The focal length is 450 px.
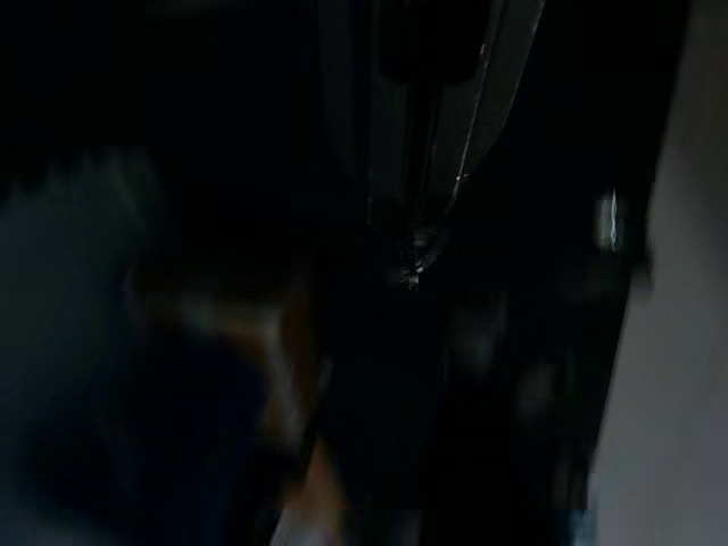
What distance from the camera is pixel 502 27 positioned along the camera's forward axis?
0.06 meters

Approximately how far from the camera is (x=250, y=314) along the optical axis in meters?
0.91

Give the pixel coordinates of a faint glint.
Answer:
(412, 267)

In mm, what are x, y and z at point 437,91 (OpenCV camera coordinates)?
(11, -30, 71)

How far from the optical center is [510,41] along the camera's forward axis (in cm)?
6.6

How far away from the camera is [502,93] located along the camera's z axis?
0.07 metres

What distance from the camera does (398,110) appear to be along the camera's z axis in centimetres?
7.4

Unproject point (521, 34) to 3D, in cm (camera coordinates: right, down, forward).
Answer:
(2.3, -3.7, 6.6)

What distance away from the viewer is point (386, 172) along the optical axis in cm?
8.4

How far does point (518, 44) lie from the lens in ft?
0.22

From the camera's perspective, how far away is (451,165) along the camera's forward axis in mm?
82
